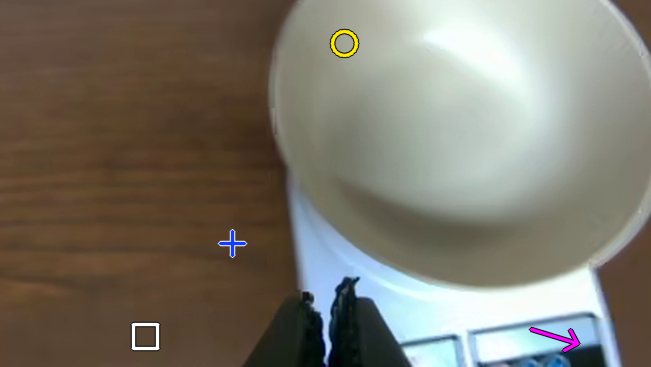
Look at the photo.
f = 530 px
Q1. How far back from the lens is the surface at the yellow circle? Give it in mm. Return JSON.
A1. {"value_mm": 265}

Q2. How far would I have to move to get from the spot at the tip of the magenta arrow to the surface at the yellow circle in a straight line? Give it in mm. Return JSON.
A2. {"value_mm": 191}

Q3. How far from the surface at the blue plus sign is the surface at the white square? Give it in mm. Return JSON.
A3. {"value_mm": 64}

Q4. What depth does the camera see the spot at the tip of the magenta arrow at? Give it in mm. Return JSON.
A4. {"value_mm": 271}

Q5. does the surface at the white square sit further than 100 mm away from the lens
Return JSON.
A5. {"value": true}

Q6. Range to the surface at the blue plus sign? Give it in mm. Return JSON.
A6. {"value_mm": 299}

